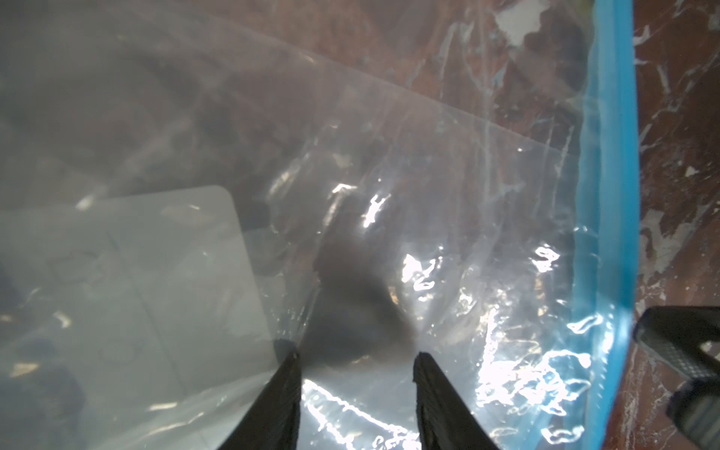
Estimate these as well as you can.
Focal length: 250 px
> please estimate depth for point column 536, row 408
13.5 centimeters
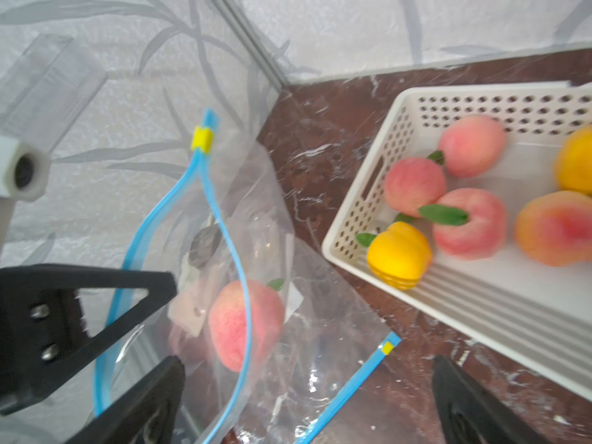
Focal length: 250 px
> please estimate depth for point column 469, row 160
29.0 centimeters
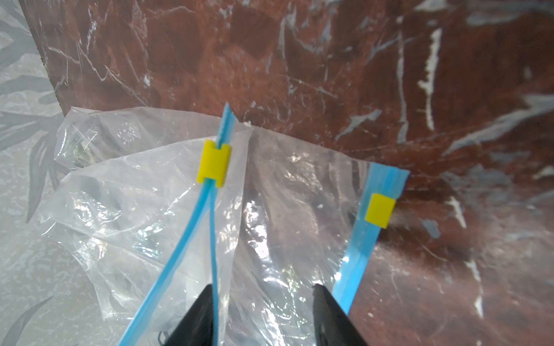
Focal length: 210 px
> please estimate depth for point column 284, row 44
10.6 centimeters
